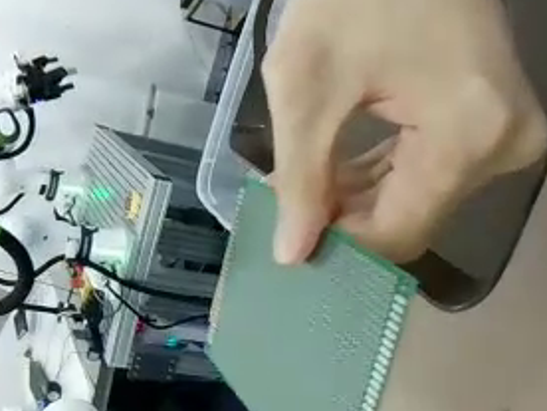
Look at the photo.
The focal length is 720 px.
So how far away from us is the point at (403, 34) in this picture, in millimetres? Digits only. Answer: 219
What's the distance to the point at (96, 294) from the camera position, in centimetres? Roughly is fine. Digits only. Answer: 211
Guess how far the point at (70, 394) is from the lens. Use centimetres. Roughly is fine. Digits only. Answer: 215
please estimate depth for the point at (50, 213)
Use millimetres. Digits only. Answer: 2537
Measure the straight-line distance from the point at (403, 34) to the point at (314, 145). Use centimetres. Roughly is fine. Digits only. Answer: 5
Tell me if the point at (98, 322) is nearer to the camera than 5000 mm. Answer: yes
